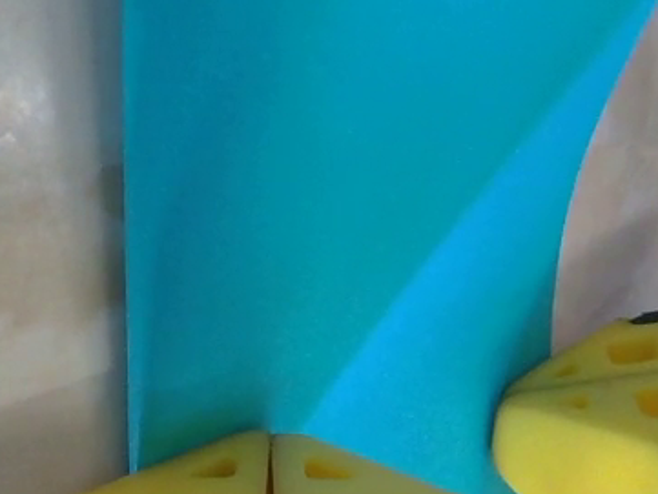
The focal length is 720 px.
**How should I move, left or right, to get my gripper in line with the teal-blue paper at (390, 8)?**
Right.

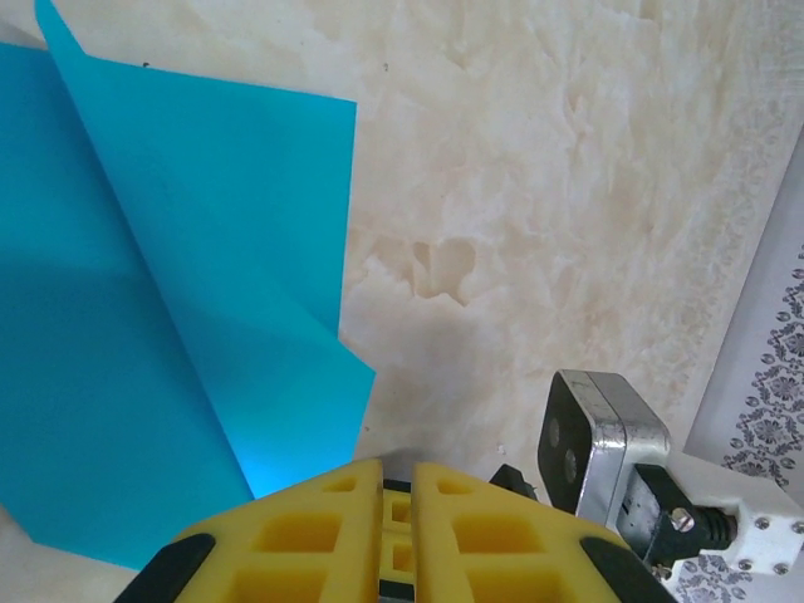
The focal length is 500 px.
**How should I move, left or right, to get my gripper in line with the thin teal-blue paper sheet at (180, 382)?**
Left.

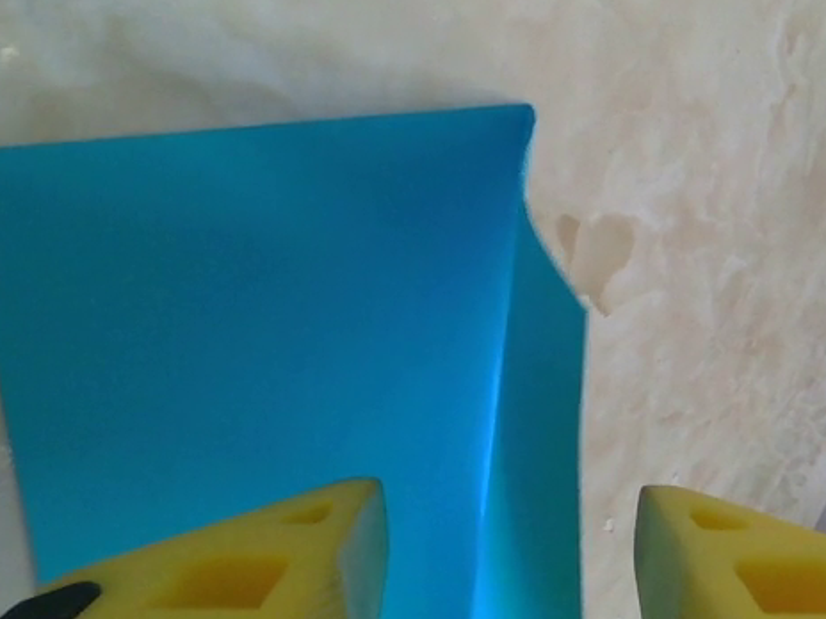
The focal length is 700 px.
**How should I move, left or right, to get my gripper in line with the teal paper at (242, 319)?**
Left.

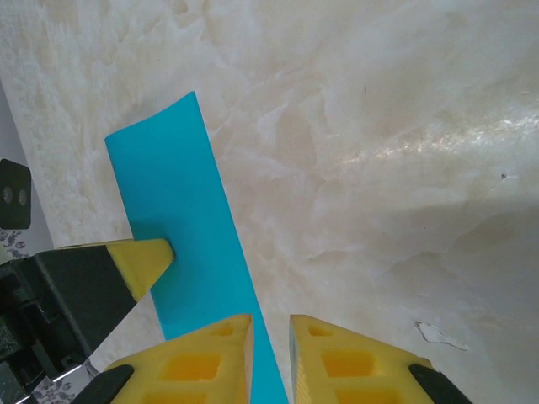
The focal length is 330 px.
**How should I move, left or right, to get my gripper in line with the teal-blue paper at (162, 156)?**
Left.

